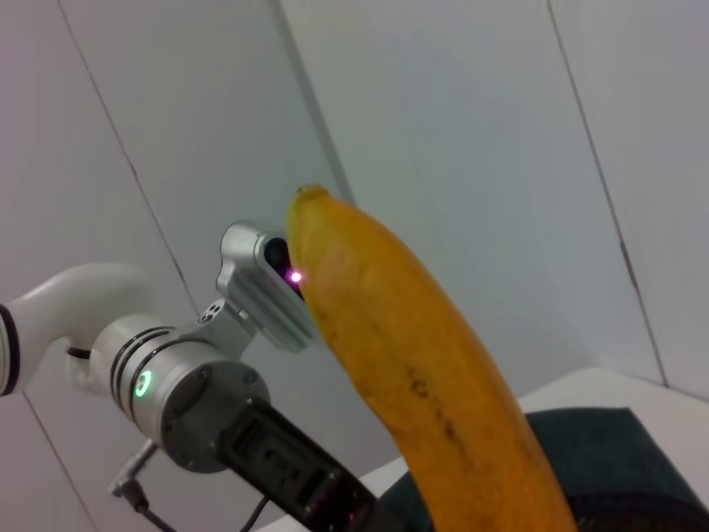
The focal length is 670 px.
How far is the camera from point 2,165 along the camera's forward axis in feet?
3.78

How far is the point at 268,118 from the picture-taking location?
118.0cm

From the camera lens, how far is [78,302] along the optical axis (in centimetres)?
41.2

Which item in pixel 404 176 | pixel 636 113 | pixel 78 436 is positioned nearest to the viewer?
pixel 636 113

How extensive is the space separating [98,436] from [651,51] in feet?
3.83

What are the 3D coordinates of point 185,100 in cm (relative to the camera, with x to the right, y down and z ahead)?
(-30.5, -29.0, 116.6)

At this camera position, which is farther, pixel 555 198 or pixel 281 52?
pixel 281 52

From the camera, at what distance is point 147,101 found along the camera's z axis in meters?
1.16

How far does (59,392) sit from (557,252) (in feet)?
3.24

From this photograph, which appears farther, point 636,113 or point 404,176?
point 404,176

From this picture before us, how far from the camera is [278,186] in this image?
1.20m

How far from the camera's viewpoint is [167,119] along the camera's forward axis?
1.17 meters

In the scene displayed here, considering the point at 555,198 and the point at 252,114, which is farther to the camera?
the point at 252,114

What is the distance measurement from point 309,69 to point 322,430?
0.68 meters

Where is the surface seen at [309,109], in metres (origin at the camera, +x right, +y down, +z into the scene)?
(-0.092, -0.281, 1.186)

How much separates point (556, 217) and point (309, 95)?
26.25 inches

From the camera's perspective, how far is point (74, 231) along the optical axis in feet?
3.89

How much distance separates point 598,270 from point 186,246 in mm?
808

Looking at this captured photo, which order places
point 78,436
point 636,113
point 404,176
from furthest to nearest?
point 78,436 → point 404,176 → point 636,113

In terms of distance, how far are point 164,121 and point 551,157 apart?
2.579 ft

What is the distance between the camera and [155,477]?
129.7 cm

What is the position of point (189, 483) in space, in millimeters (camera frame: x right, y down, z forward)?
(-331, 416, 1303)

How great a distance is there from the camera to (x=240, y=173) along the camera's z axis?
1.19 meters
